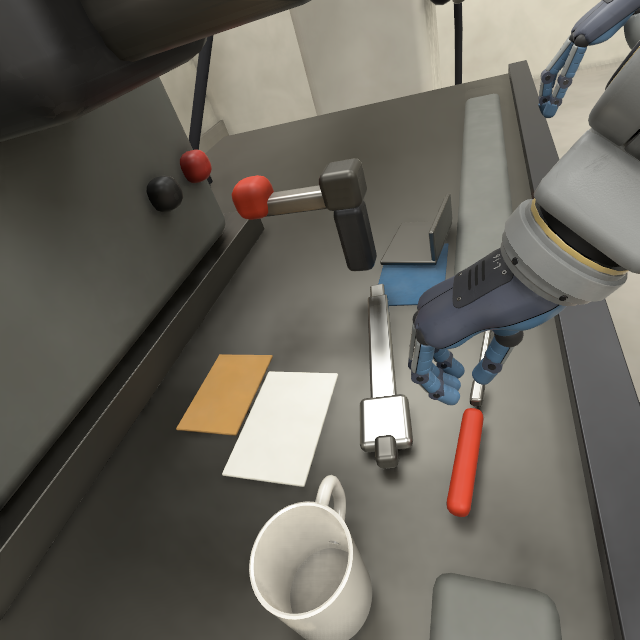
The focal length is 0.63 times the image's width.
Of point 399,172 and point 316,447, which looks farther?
point 399,172

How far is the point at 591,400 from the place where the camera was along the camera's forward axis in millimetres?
381

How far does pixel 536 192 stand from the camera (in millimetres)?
198

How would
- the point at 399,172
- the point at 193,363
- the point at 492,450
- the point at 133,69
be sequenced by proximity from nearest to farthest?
the point at 133,69
the point at 492,450
the point at 193,363
the point at 399,172

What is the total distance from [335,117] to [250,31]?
345.6cm

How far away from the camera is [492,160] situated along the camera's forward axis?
0.831 meters

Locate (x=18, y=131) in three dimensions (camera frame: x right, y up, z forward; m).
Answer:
(-0.221, 0.138, 0.304)

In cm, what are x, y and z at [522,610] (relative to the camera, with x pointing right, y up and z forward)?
(14.4, -20.6, 29.4)

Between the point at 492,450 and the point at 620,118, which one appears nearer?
the point at 620,118

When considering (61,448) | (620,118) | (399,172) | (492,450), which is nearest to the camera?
(620,118)

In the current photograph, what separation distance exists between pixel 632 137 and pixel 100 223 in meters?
0.558

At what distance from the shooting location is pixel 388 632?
0.314m

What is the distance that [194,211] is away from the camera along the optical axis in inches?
28.22

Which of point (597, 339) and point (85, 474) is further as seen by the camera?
point (85, 474)

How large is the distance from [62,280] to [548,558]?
56.1 cm

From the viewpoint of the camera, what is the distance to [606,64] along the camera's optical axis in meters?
3.496

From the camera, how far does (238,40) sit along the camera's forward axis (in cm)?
412.3

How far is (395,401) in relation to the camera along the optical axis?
0.450 meters

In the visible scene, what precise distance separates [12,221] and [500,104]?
1119 millimetres

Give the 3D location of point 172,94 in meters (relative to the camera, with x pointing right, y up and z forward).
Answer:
(-1.451, 2.219, 4.076)

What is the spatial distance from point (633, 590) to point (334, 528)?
0.205 m

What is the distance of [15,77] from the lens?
0.259 m

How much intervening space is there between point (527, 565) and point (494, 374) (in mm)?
153
